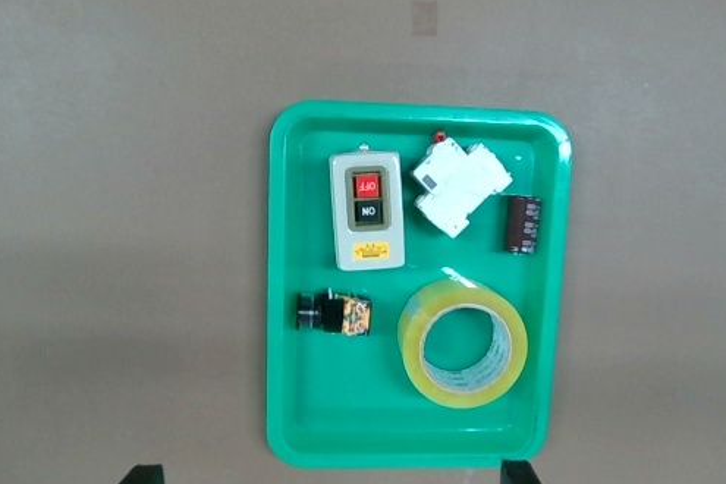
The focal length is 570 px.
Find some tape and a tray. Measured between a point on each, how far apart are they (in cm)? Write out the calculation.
Tape: at (470, 387), depth ≈ 51.4 cm
Tray: at (345, 407), depth ≈ 54.9 cm
Gap in the image plane ≈ 11.7 cm
Depth gap = 54.9 - 51.4 = 3.5 cm
Straight-line distance = √(gap in the image plane² + depth gap²) = √(11.7² + 3.5²) = 12.2 cm
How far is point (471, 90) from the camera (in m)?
0.51
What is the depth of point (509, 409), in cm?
55.9
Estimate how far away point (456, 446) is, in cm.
54.9
